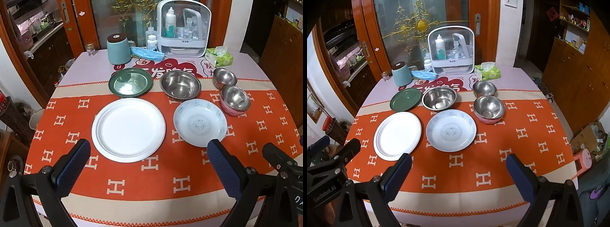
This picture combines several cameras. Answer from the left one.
Q1. Tell me if the white plate at x=128, y=129 is wider than 0.1 meters.
A1. yep

Q2. Tell me how far into the scene the table at x=148, y=176 sits, measured from the camera.
A2. roughly 0.330 meters

Q3. How far is the table at x=148, y=176 away from the white plate at x=128, y=129?
A3. roughly 0.156 meters

